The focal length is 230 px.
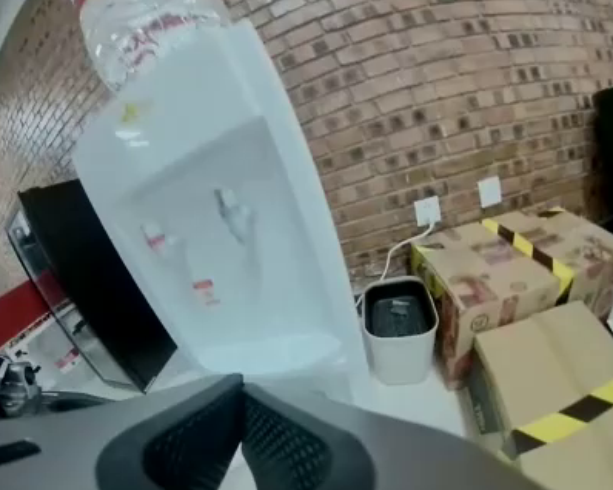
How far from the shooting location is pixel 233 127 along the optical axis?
20.2 centimetres

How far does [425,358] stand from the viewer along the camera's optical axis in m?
0.586

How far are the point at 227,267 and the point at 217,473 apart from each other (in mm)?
240

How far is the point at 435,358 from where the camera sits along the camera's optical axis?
0.653 meters

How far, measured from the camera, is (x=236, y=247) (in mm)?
262

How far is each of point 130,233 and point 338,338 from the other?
31.3 centimetres

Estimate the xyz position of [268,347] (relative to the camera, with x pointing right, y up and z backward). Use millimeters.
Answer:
(-52, -155, -329)

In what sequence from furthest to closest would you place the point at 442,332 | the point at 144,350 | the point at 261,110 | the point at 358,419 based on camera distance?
the point at 144,350
the point at 442,332
the point at 261,110
the point at 358,419

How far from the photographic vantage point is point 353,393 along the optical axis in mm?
399

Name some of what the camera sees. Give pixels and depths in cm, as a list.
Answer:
- white bin (401, 324): 68.8 cm

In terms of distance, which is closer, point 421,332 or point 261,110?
point 261,110

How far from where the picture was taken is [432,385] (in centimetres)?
60.6

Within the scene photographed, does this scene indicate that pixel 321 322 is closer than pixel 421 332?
Yes

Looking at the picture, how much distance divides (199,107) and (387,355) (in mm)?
662

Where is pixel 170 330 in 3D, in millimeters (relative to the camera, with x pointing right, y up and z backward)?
(-213, -139, -312)

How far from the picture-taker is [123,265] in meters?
0.869

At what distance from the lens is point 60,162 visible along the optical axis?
0.770m

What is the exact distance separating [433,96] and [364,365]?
0.777 metres
